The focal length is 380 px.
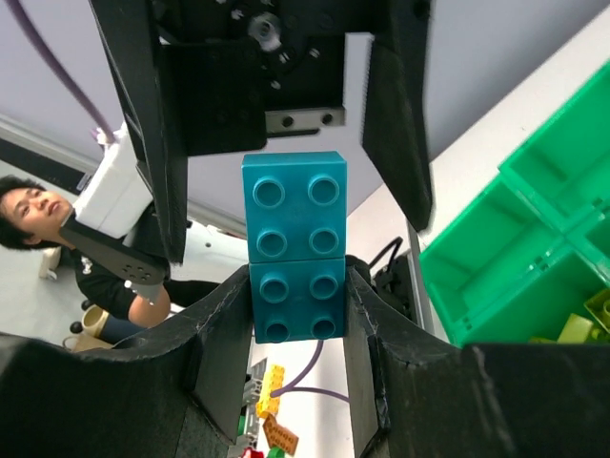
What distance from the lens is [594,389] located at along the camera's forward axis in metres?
0.03

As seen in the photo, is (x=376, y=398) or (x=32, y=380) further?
(x=376, y=398)

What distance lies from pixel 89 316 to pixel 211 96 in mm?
2467

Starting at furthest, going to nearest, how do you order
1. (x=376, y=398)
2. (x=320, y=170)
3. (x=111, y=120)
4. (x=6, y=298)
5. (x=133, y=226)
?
1. (x=6, y=298)
2. (x=111, y=120)
3. (x=133, y=226)
4. (x=320, y=170)
5. (x=376, y=398)

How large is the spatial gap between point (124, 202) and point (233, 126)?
260 mm

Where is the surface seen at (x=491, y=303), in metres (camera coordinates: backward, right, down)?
(-0.350, 0.168, 0.072)

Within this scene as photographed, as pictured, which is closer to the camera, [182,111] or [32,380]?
[32,380]

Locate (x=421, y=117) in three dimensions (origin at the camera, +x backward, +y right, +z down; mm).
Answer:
(-135, 40, -40)

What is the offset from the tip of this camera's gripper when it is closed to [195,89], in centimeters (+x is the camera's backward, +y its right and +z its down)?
(-0.8, -4.4, -7.7)

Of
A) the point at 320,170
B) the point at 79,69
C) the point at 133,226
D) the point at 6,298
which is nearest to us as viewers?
the point at 320,170

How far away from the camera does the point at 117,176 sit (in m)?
0.35

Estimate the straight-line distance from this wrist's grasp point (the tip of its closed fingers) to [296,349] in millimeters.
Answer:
720

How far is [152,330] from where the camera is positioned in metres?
0.08

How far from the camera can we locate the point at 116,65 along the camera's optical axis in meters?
0.12

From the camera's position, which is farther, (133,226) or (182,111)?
(133,226)

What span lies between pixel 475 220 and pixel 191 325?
1.339 ft

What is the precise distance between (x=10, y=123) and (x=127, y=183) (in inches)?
19.79

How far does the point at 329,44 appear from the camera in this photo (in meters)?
0.17

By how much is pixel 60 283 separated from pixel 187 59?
271.5 centimetres

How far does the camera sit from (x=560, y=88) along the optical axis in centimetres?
48.3

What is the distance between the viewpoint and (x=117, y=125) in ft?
2.19

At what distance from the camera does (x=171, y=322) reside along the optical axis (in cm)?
8.9

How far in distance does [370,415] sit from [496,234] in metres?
0.43

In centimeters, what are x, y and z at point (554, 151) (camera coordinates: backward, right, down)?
(-38.5, 25.2, -7.9)

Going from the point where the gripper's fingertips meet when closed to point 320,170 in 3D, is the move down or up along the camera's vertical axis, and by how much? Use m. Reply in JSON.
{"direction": "up", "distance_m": 0.035}

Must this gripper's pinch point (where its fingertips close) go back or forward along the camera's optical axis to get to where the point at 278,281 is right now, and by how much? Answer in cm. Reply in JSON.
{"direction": "back", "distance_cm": 2.7}

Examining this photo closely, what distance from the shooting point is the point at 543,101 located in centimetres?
50.0
